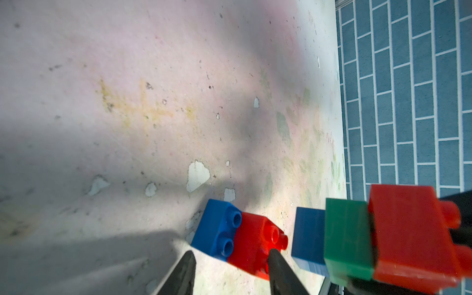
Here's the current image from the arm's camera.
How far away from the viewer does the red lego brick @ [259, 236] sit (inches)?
The depth is 3.9 inches.
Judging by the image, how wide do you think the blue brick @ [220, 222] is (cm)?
Something like 2.3 centimeters.
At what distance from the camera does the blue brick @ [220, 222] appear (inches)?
Approximately 4.0 inches.
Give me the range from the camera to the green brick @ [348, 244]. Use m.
Approximately 0.082 meters.
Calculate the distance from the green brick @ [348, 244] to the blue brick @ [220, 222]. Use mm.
Straight line: 68 millimeters.
